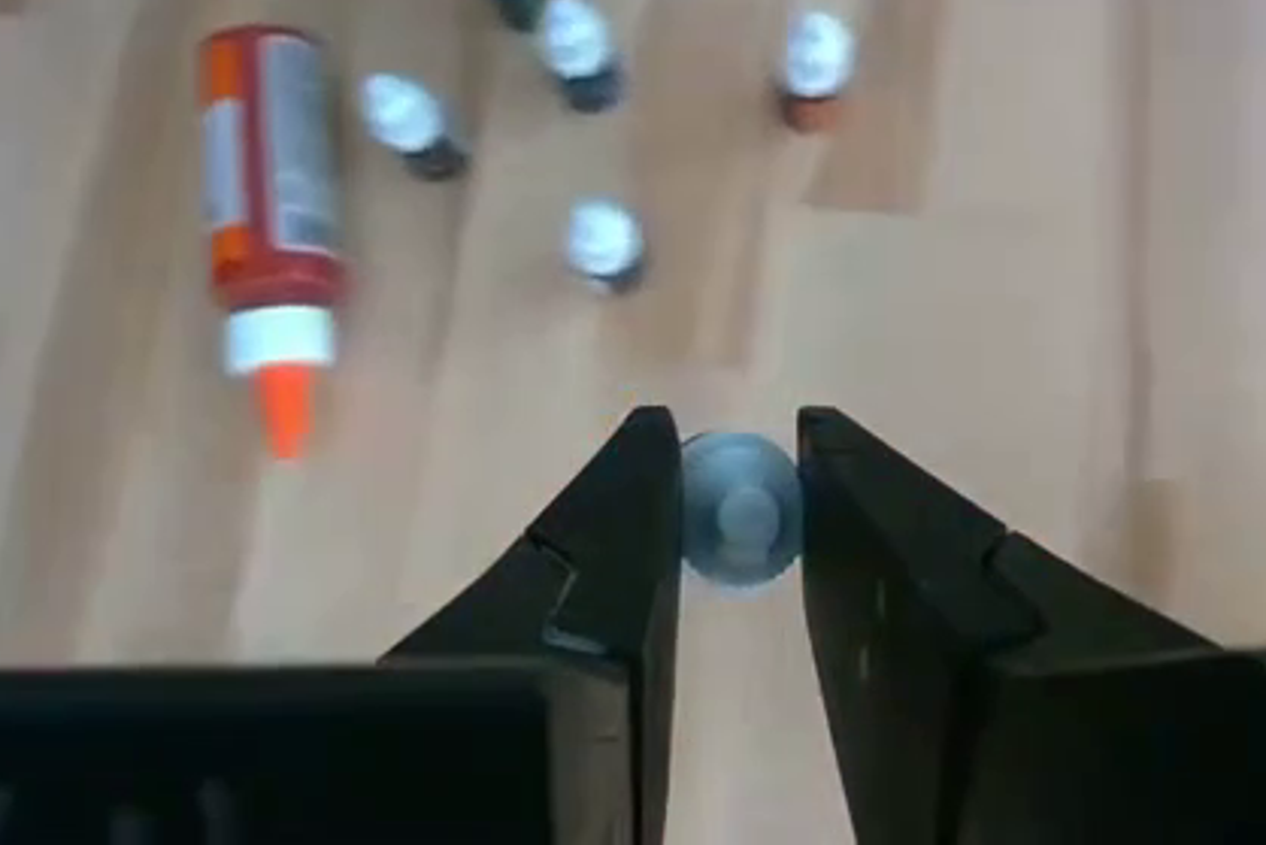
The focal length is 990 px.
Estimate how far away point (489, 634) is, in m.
0.060
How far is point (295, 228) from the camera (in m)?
0.262
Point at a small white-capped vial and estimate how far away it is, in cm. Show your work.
Pixel: (740, 507)
Edges: (742, 434), (742, 589)
Size in the image = 589 - 434 = 155 px
Actual size: about 1.5 cm
Distance from the camera = focal length * actual size / size in the image = 990 * 1.5 / 155 = 9.6 cm
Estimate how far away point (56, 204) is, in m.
0.305
